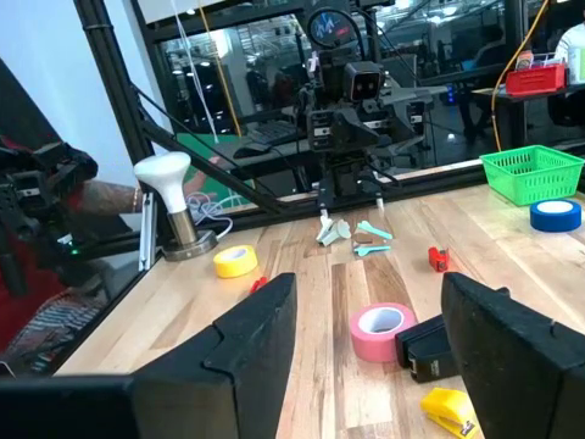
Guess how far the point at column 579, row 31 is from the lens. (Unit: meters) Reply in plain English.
Close to 2.13 meters.
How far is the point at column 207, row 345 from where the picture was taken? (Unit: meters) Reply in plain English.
Roughly 0.07 meters from the viewpoint.
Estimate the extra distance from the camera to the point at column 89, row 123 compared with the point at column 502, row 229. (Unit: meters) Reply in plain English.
Just about 1.93 meters.
